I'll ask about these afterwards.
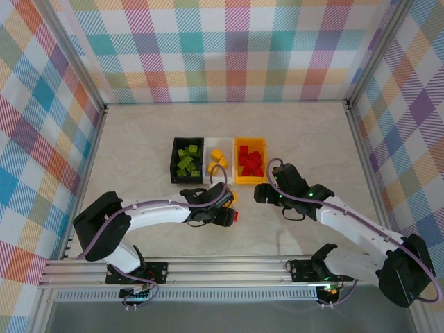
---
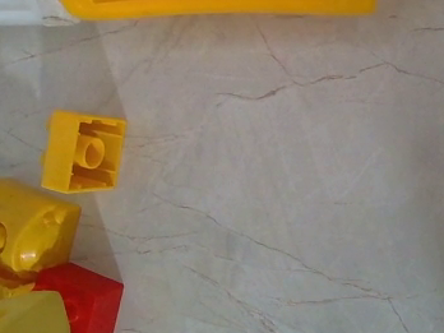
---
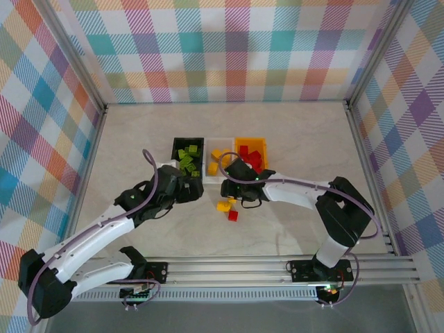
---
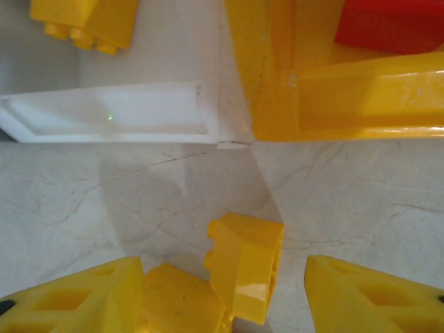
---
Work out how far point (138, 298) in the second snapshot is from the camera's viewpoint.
Approx. 22.6 centimetres

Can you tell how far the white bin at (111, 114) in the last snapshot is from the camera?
Approx. 10.6 centimetres

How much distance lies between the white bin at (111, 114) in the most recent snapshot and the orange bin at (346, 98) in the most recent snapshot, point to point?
Approx. 8.4 centimetres

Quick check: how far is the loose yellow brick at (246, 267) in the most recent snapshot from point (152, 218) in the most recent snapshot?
Approx. 6.9 centimetres

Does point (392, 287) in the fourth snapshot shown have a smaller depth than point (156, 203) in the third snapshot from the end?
Yes

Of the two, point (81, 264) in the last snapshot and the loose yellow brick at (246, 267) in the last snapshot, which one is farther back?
Point (81, 264) in the last snapshot

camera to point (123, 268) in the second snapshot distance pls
Approx. 22.9 centimetres

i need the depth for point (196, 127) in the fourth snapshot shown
Approx. 9.9 centimetres

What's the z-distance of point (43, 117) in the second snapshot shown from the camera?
Approx. 24.7 centimetres

